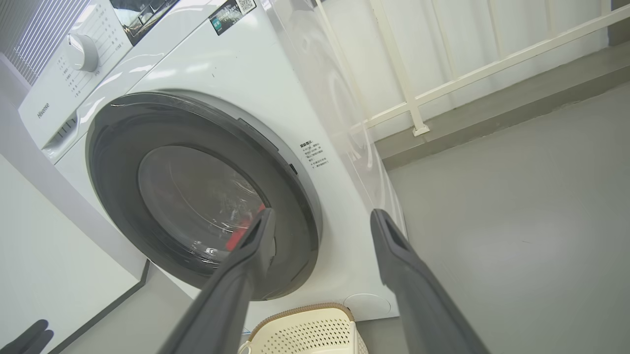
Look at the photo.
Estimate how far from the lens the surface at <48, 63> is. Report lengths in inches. 16.4 in
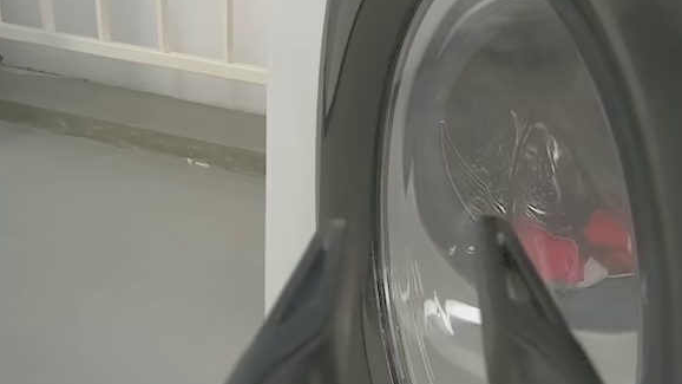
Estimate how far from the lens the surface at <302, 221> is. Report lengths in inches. 21.0 in
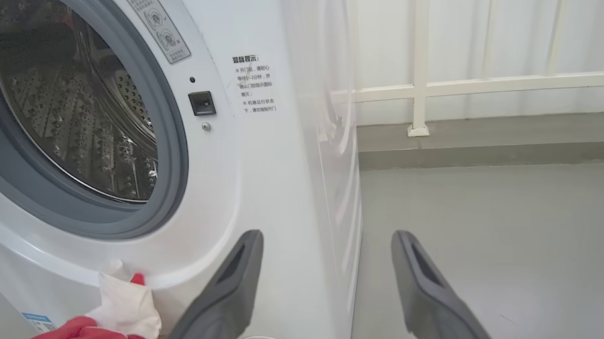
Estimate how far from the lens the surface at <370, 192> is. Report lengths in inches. 37.1 in
